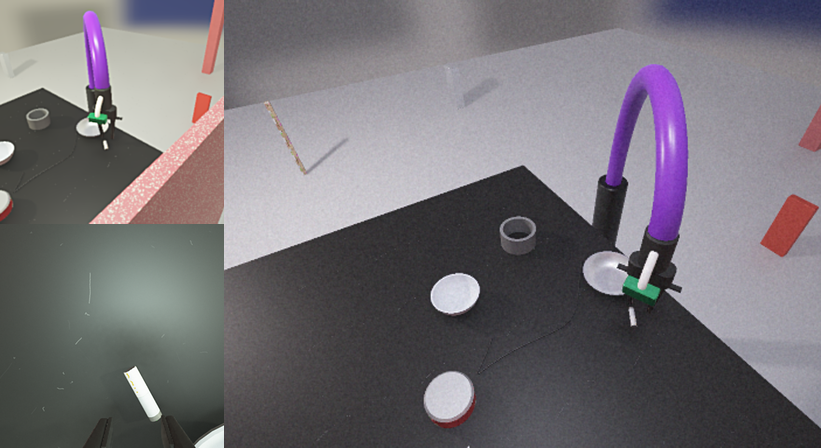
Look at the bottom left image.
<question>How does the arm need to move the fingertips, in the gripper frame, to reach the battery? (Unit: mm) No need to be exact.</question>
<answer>right by 5 millimeters / up by 12 millimeters / forward by 25 millimeters</answer>
